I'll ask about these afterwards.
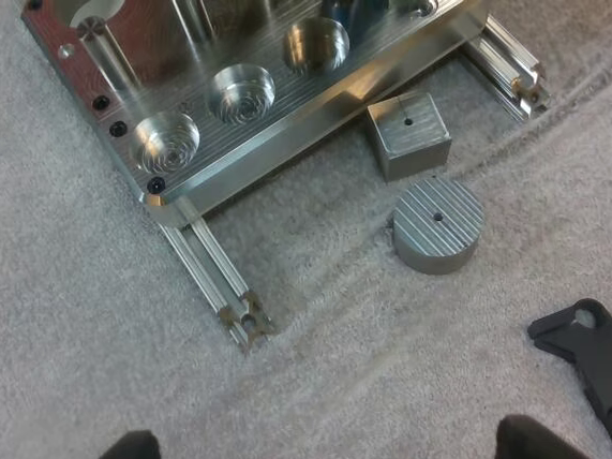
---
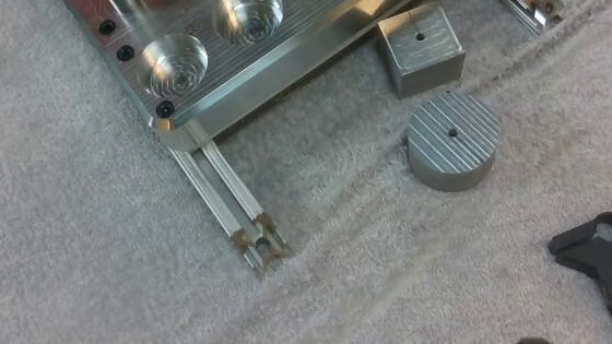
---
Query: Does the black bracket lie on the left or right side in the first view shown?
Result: right
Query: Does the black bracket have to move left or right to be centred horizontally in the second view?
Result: left
